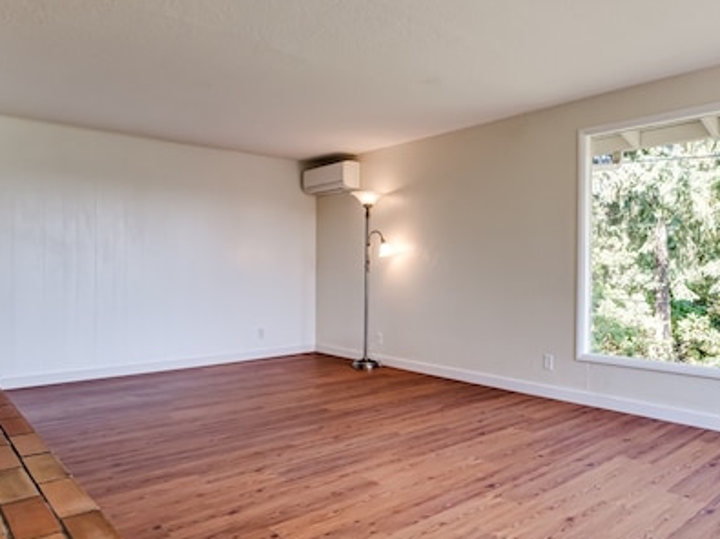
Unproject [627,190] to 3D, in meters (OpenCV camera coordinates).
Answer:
(2.08, -0.61, 3.95)

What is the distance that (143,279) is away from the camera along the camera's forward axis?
17.8 ft

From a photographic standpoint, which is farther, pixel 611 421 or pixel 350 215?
pixel 350 215

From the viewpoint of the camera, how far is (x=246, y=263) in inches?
241

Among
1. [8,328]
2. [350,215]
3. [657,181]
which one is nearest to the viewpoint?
[657,181]

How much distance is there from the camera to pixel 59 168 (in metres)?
4.97

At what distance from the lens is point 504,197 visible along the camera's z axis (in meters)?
4.56

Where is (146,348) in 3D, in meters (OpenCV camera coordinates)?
(-2.10, 0.79, 5.44)

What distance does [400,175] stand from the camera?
18.3ft

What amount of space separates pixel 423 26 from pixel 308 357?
425cm

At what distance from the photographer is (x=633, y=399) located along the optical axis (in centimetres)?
373

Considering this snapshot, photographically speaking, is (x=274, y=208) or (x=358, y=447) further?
(x=274, y=208)

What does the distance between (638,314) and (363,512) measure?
2.72 meters

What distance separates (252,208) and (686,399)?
465 centimetres

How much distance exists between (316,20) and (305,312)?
4253mm

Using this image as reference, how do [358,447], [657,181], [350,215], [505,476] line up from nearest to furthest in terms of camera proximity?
[505,476]
[358,447]
[657,181]
[350,215]

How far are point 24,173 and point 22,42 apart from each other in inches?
77.1

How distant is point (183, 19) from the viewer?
282 cm

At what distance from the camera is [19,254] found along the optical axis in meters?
4.78

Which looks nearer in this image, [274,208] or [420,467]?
[420,467]

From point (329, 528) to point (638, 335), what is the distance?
284cm

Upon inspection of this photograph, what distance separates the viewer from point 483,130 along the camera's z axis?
4746 mm

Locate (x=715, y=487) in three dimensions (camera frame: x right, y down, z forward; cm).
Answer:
(176, 107, 248)
